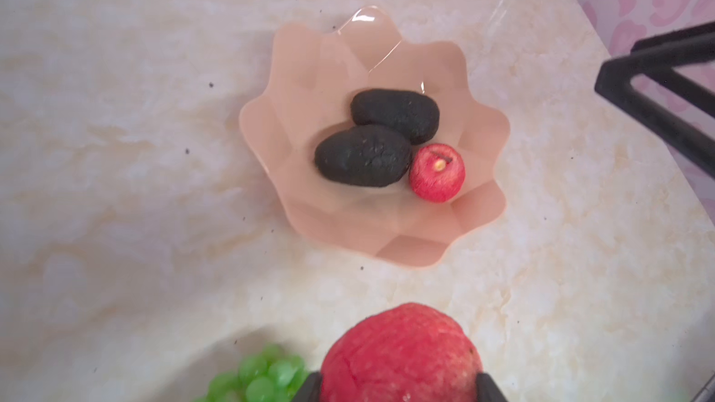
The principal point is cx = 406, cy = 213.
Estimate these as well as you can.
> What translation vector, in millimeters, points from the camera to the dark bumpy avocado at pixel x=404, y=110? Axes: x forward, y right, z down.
(306, 4, -97)
